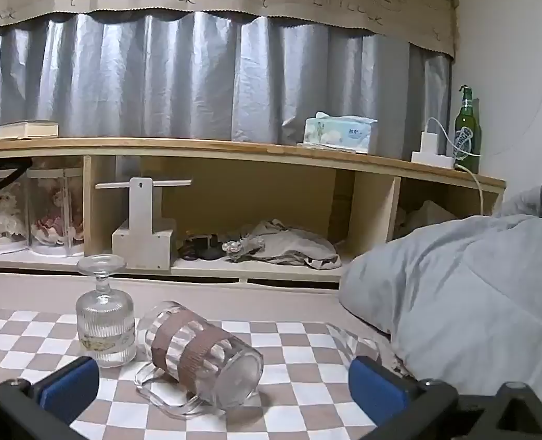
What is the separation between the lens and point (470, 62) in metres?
1.058

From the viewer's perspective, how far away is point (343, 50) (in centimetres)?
111.3

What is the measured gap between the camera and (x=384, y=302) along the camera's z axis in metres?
0.689

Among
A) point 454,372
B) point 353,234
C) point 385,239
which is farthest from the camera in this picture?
point 353,234

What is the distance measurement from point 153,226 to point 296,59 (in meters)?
0.658

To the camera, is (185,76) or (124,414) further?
(185,76)

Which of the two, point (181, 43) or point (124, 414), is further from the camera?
point (181, 43)

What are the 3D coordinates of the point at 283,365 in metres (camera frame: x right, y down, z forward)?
(0.017, 0.176, 0.451)

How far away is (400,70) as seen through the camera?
111.8 centimetres

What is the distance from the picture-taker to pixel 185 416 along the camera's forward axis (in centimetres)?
34.6

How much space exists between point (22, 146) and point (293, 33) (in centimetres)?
81.0

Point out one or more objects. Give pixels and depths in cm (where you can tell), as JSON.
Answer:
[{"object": "grey duvet", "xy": [505, 308], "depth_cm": 44.8}, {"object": "green bottle", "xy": [466, 129], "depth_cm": 101.6}, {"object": "stemmed glass", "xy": [105, 316]}, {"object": "clear glass mug", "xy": [203, 360]}, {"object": "checkered cloth", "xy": [271, 428], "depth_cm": 34.5}]

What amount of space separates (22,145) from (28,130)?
5.5 centimetres

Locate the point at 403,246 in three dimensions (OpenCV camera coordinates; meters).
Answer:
(0.260, 0.047, 0.726)

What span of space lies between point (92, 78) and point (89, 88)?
31mm

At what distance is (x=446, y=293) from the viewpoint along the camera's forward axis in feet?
1.811

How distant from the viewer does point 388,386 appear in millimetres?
99

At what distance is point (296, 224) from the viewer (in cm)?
112.6
